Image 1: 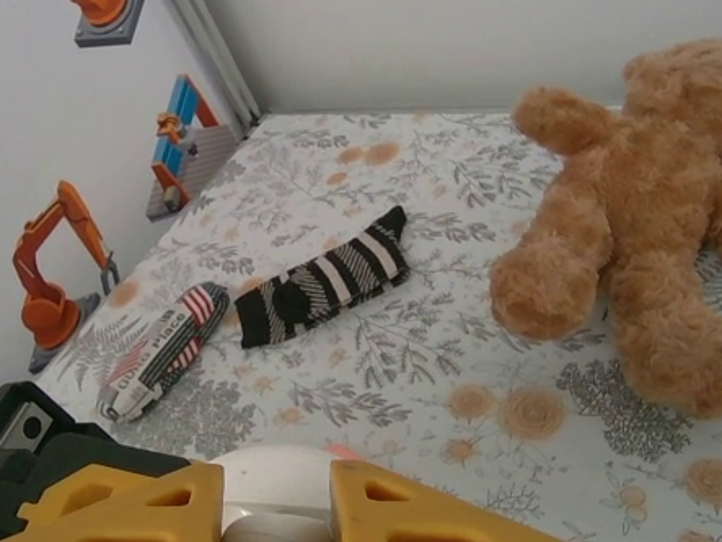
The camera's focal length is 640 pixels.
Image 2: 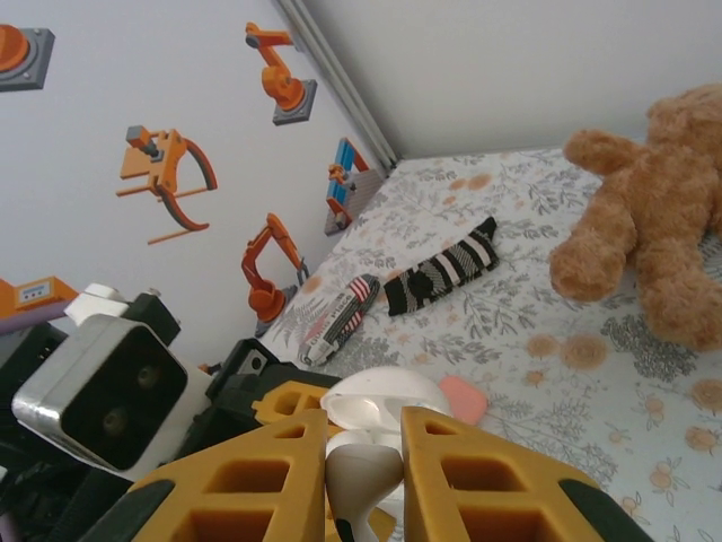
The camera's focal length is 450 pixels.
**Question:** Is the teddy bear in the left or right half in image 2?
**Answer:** Right.

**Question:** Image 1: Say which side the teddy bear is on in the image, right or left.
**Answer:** Right.

